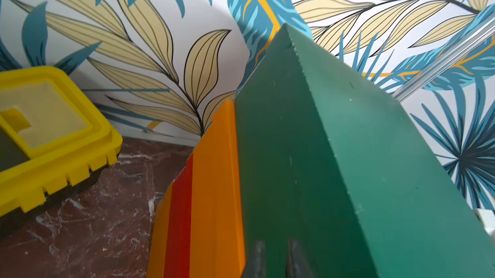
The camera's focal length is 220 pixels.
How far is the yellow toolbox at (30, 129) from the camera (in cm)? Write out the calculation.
Real size: about 18.5 cm
Edges: (21, 69), (42, 203)
Size in the image = sqrt((42 - 21)^2 + (203 - 69)^2) = 136 px
Distance = focal length * real size / size in the image = 220 * 18.5 / 136 = 29.9 cm
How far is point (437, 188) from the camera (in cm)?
22.5
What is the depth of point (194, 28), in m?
0.44
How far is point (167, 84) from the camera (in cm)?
51.7
